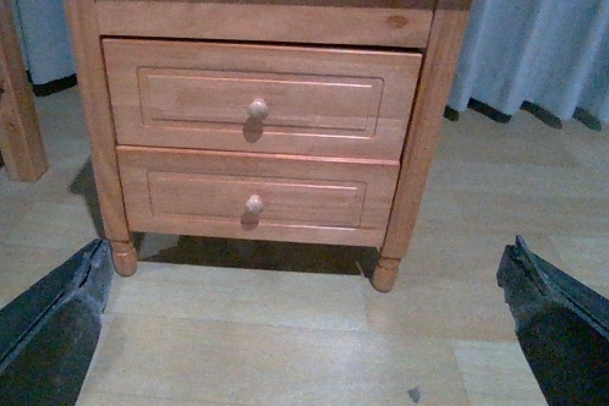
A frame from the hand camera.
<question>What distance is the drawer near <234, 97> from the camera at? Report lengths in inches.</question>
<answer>~22.8 inches</answer>
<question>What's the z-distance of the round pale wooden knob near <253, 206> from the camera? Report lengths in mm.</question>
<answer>~648 millimeters</answer>
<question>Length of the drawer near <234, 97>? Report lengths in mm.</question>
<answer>~356 millimeters</answer>
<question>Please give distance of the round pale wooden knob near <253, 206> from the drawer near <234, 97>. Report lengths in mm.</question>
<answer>~154 millimeters</answer>
